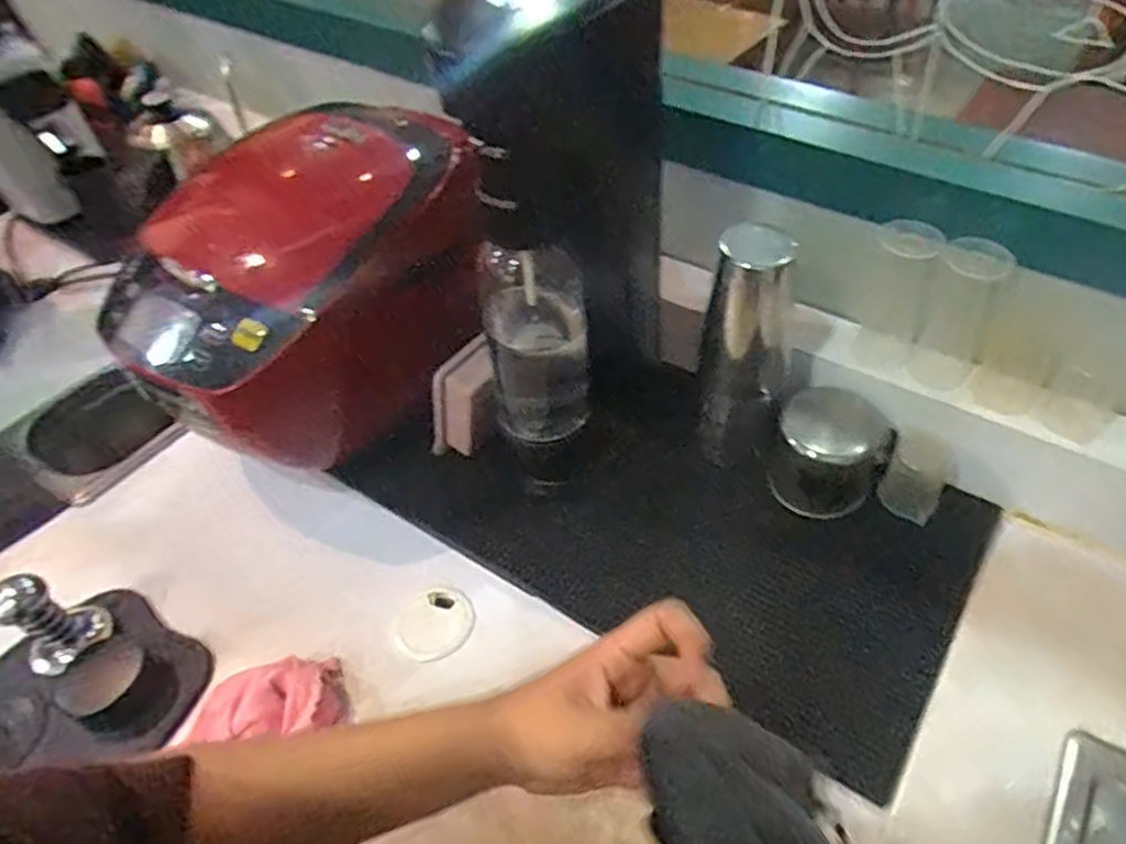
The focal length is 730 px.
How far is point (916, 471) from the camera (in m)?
0.628
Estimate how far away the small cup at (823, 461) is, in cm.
67.7
